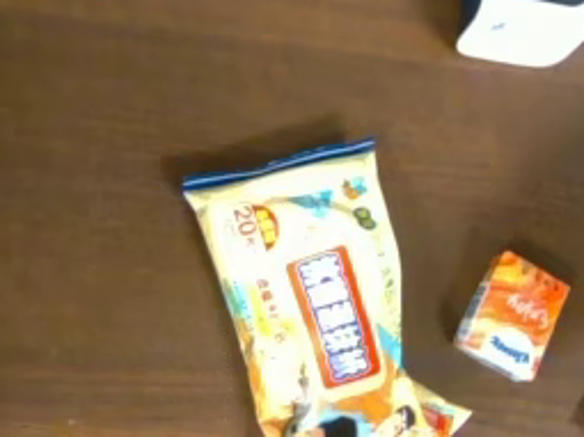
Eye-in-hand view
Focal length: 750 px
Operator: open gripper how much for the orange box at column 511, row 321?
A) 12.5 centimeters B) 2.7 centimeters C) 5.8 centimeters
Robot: C
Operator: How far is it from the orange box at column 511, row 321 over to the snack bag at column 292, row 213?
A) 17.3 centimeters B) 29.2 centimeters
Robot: A
